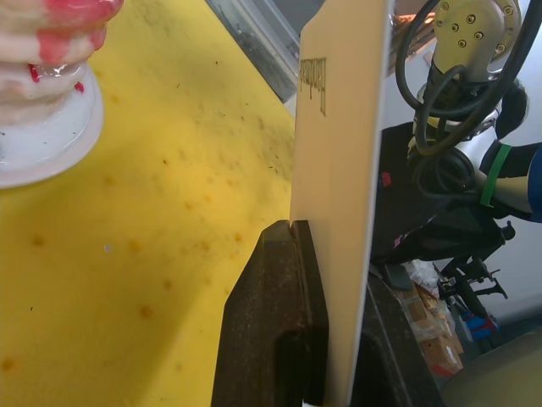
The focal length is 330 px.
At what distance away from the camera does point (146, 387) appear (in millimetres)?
117

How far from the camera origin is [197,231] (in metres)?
0.177

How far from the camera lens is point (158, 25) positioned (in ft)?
0.855

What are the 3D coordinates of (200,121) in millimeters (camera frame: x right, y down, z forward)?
(-50, -58, 236)

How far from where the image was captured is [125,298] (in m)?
0.127

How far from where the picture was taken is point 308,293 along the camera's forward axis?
0.063 m

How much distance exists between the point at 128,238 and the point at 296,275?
3.94 inches

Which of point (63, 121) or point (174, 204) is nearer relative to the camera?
point (63, 121)

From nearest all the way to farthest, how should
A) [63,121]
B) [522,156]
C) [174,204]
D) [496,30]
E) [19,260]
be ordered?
[19,260], [63,121], [174,204], [496,30], [522,156]

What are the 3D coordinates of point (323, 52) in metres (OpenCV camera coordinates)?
(0.013, -0.037, 0.082)

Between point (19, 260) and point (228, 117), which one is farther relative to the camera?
point (228, 117)

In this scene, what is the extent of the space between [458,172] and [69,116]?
0.315 meters

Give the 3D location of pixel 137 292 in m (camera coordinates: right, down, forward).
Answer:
(-0.053, 0.035, 0.132)

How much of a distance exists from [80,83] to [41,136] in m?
0.040

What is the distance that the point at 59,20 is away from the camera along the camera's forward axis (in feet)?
0.309

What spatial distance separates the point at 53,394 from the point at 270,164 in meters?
0.221

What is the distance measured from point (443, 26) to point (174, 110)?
0.687 ft

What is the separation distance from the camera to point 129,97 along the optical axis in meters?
0.190

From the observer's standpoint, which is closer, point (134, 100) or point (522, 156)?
point (134, 100)

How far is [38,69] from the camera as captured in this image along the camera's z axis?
10.7 centimetres

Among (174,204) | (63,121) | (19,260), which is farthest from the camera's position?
(174,204)

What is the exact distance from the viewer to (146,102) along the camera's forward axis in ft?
0.656

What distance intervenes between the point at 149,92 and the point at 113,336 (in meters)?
0.148
